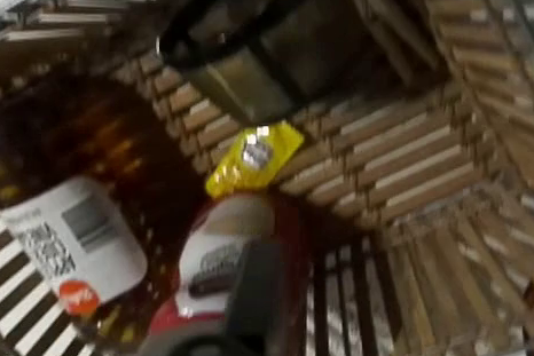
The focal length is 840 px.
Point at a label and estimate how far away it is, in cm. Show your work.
Location: (64, 226)
Edge pixels: (44, 193), (116, 294)
Size in the image = √((116 - 44)² + (294 - 193)²) = 124 px
True size ≈ 6.3 cm
Depth = focal length × true size / size in the image = 840 × 6.3 / 124 = 42.7 cm
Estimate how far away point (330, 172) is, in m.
0.469
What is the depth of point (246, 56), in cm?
36.5
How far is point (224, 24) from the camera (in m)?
0.377
